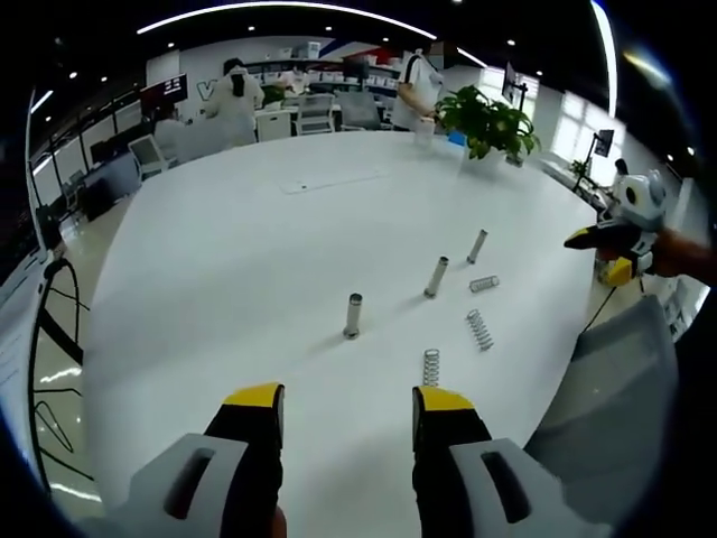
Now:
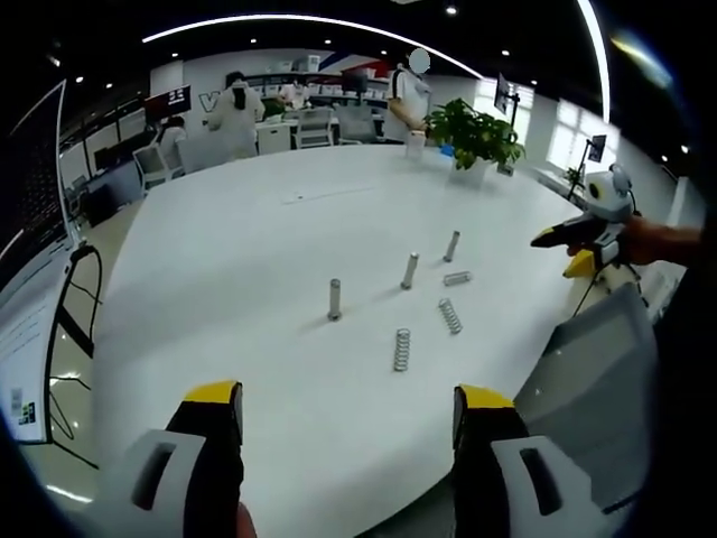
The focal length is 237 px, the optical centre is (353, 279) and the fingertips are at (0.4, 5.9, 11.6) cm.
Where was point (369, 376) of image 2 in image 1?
[394, 401]
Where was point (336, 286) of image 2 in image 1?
[357, 302]
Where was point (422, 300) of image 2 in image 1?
[448, 310]
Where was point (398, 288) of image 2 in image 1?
[421, 296]
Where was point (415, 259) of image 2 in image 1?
[444, 264]
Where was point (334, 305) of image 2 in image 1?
[352, 322]
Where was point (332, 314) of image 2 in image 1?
[348, 331]
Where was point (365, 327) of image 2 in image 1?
[387, 345]
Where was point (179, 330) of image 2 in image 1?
[174, 345]
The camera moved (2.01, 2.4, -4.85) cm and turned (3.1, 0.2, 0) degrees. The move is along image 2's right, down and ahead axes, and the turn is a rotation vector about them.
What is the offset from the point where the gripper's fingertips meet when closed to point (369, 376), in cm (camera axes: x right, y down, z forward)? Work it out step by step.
Same point in image 1: (394, 401)
Lens distortion: too large to triangulate
Depth: about 23.5 cm
Right of the camera: about 1.7 cm
Down from the camera: about 10.1 cm
From the fingertips = (right, down, depth) - fingertips = (1.7, 10.1, 23.5) - (0.4, 5.9, 11.6) = (1.3, 4.2, 11.9) cm
If I closed now, would that point be between the fingertips? no
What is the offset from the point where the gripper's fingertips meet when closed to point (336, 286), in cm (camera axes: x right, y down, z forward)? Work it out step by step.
Same point in image 1: (357, 302)
Lens distortion: small
Corrected for the turn = (357, 302) rotated by (-3.1, -0.2, 0) degrees = (356, 315)
Parallax in y = 315 - 286 = 29 px
Pixels from centre = 315 - 279 = 36 px
Depth = (focal length * move down - pixels from centre * move ahead) / parallax = (237 * 2.4 - 36 * (-4.85)) / 29 = (568.8 - (-174.6)) / 29 = 743.4 / 29 = 25.6 cm
Right of the camera = (x - centre x) * depth / focal length = (336 - 353) * 25.6 / 237 = -1.8 cm
Down from the camera = (y - centre y) * depth / focal length = (286 - 279) * 25.6 / 237 = 0.8 cm
From the fingertips = (right, down, depth) - fingertips = (-1.8, 0.8, 25.6) - (0.4, 5.9, 11.6) = (-2.2, -5.1, 14.0) cm
If I closed now, would that point be between the fingertips? no
